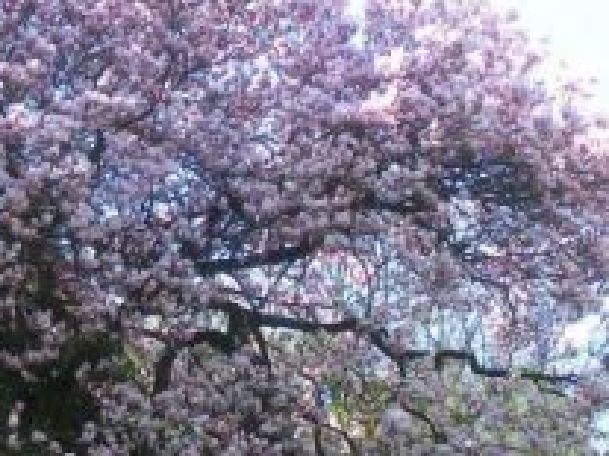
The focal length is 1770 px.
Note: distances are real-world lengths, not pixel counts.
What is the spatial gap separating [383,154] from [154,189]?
1.94m

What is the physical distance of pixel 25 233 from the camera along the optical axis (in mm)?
13082

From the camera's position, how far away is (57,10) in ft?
46.9

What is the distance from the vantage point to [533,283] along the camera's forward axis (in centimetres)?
1609

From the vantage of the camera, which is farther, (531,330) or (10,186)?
(531,330)

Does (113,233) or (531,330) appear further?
(531,330)

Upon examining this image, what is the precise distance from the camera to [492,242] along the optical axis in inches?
618

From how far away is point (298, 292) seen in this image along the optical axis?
1616 centimetres

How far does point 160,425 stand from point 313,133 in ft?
8.78

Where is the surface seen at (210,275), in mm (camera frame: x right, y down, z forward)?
(-786, 393, 14817)

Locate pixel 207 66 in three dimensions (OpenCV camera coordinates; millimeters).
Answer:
(-802, -1333, 14680)

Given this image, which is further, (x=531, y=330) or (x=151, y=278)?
(x=531, y=330)

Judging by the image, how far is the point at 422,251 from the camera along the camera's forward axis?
50.7ft

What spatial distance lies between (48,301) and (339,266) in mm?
3031

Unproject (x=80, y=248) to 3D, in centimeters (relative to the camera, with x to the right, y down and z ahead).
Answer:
(-173, 16, 1363)

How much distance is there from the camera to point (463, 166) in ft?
49.7

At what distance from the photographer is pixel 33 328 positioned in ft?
46.9

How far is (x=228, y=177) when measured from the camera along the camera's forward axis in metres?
14.3

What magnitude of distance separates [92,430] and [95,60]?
9.93ft

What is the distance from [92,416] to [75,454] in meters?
0.94

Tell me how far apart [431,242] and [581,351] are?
5.99 ft
